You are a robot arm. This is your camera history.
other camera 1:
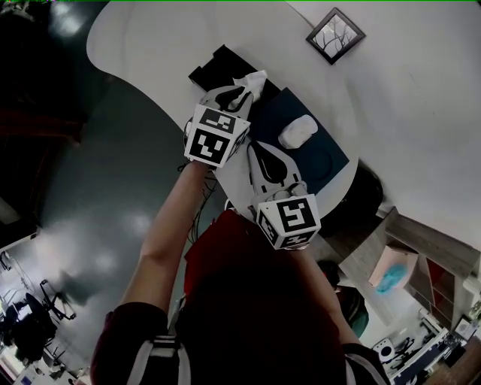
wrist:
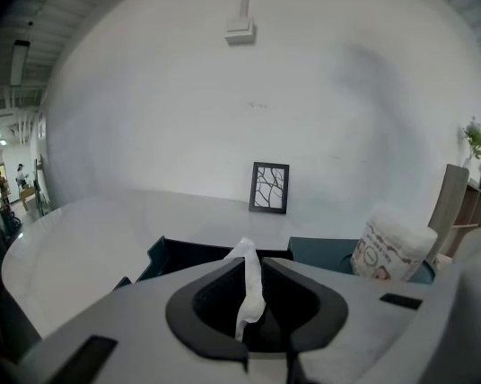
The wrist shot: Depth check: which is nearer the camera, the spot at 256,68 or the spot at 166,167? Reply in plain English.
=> Between the spot at 166,167 and the spot at 256,68, the nearer to the camera turns out to be the spot at 256,68.
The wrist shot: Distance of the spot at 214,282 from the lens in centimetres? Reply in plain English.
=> The spot at 214,282 sits 6.6 cm from the camera.
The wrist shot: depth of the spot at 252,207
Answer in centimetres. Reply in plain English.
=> The spot at 252,207 appears at a camera distance of 40.3 cm.
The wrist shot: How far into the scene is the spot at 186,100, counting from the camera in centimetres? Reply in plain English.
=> The spot at 186,100 sits 40.7 cm from the camera.
